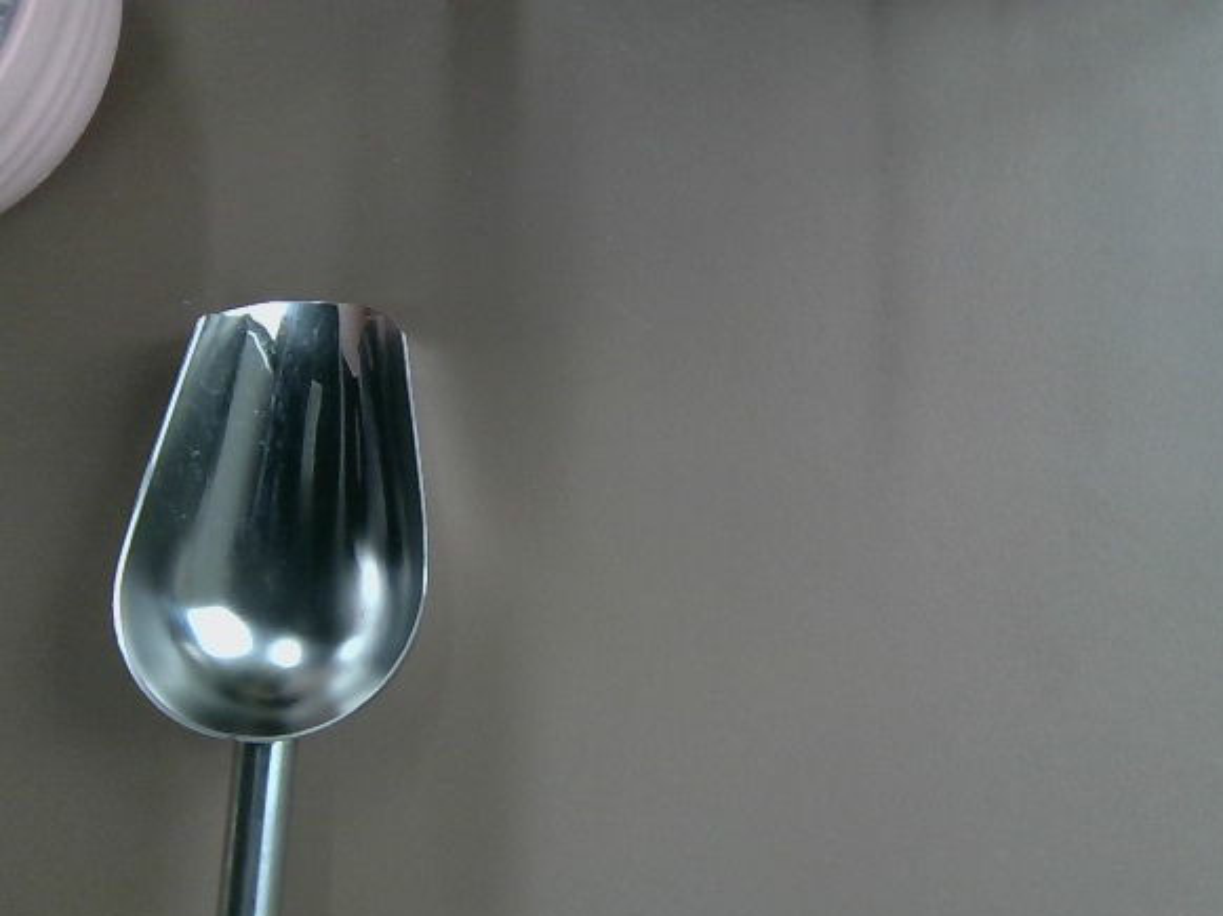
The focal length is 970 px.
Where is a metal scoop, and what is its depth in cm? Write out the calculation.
Position in the image: (268, 590)
Edges: (114, 604), (379, 686)
Size in the image = √((379 − 114)² + (686 − 604)²) = 277 px
Actual size ≈ 8.5 cm
Distance = focal length × actual size / size in the image = 970 × 8.5 / 277 = 29.8 cm
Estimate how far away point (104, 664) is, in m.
0.347
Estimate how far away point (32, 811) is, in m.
0.348
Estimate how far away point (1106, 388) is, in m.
0.348
